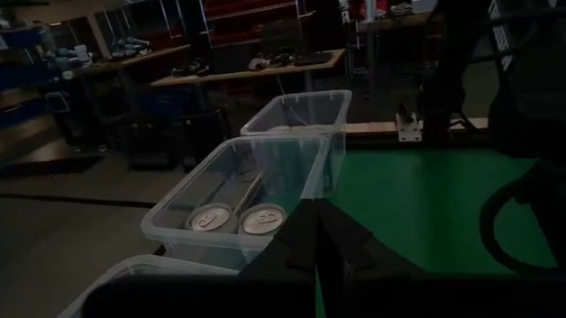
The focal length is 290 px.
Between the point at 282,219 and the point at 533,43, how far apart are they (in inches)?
11.64

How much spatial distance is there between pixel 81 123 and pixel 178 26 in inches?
73.15

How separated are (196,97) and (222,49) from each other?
0.540 metres

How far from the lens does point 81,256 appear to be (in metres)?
1.836

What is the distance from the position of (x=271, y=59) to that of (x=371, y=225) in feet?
7.696

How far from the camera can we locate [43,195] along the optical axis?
2.717m

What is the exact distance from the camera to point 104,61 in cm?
322.7

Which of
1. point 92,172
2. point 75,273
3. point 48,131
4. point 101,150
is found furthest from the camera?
point 48,131

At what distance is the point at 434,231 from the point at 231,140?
0.360m

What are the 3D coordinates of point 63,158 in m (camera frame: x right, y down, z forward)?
(-2.696, -0.010, 3.552)

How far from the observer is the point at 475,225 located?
439mm

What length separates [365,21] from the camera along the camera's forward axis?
253.9 centimetres

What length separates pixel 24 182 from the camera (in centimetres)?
307.1

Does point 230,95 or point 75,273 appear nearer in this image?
point 75,273

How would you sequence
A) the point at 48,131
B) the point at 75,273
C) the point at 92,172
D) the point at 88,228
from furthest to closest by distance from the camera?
1. the point at 48,131
2. the point at 92,172
3. the point at 88,228
4. the point at 75,273

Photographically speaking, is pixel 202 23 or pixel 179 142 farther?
pixel 202 23

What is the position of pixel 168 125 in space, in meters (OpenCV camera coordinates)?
(-1.007, -0.294, 2.578)

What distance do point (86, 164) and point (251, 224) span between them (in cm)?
361.4

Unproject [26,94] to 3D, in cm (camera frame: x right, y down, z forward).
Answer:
(-340.7, -86.1, 385.2)

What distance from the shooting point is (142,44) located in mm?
3619

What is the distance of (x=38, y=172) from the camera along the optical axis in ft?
10.728

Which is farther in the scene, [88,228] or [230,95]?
[230,95]

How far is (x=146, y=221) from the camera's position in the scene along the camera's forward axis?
333 mm
